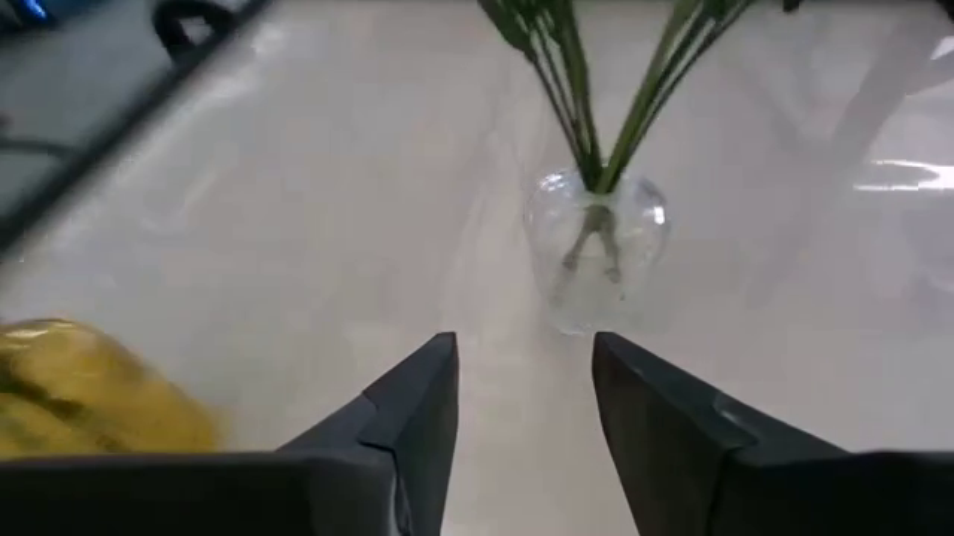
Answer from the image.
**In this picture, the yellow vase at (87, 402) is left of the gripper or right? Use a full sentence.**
With the gripper as reference, the yellow vase at (87, 402) sits to the left.

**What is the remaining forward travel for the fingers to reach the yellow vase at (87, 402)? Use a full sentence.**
Measured along the approach axis, the fingertips are short of the yellow vase at (87, 402) by 72 millimeters.

